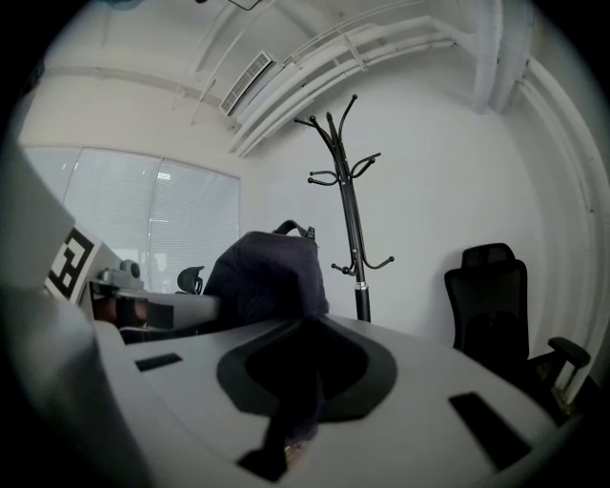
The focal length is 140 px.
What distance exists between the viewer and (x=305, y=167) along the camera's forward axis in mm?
1496

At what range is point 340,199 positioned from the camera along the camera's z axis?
121.9 cm

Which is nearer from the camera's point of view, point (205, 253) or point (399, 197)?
point (399, 197)

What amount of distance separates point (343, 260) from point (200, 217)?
66.47 inches

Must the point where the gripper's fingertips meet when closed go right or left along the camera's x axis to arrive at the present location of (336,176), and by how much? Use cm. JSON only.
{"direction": "right", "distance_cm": 11.7}

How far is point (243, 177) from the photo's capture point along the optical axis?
196.5 cm

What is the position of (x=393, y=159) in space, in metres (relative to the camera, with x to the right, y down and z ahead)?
(0.656, -0.635, 0.922)

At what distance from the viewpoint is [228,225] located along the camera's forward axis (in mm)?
1725

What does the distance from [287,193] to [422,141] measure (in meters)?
1.423

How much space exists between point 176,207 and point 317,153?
1.719m

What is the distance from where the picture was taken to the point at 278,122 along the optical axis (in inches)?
57.52

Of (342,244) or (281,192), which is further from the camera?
(281,192)

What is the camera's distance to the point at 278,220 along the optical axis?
1.715m

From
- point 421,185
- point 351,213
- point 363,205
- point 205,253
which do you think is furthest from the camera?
point 205,253

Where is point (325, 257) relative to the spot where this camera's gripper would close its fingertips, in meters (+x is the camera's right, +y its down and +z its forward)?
(0.169, 0.089, 1.189)

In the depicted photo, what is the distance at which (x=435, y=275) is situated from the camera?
74.3 centimetres

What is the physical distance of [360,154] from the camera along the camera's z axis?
3.583ft

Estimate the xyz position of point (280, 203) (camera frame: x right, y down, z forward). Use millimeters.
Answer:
(-331, -477, 1718)

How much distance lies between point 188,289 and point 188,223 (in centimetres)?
115.5

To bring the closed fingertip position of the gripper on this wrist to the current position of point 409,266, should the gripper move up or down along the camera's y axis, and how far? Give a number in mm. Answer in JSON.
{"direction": "down", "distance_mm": 112}

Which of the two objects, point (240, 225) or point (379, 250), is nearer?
point (379, 250)

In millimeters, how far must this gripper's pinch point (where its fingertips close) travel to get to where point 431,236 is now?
1057

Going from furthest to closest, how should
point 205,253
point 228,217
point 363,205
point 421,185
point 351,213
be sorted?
point 228,217, point 205,253, point 363,205, point 421,185, point 351,213

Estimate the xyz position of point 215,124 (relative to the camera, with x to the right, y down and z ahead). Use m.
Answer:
(-1.482, -1.906, 1.699)

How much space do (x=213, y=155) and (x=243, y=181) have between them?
0.585 meters

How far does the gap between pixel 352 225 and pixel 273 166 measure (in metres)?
1.865

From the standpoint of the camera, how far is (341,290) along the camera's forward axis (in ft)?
3.875
